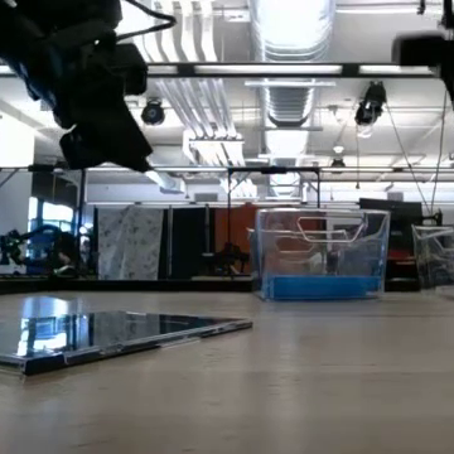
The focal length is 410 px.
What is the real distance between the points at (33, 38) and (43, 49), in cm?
1.6
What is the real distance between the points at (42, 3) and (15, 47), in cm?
6.1
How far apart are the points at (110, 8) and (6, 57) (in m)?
0.12
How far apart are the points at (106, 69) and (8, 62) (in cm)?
11.1
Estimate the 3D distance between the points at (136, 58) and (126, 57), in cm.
1.0
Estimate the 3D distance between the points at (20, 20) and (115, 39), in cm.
11.9
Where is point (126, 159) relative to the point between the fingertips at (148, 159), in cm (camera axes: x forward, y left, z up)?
0.7, 2.4, 0.1
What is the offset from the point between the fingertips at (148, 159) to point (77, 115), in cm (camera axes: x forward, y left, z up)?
-3.0, 5.7, 3.6
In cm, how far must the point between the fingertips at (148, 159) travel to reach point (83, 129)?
8.3
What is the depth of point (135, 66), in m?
0.44
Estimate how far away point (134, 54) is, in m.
0.44
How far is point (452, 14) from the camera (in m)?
0.40
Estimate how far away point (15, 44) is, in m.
0.40
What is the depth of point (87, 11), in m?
0.43
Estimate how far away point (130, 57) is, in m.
0.44
